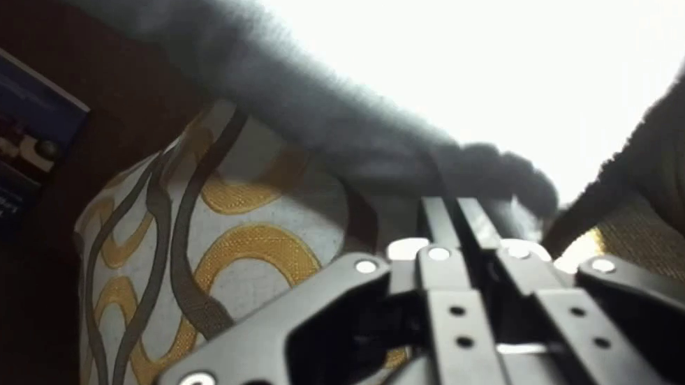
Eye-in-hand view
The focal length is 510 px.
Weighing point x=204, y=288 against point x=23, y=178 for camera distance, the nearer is point x=204, y=288.
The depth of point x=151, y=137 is 0.57 m.
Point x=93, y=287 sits 0.45 m from the camera.
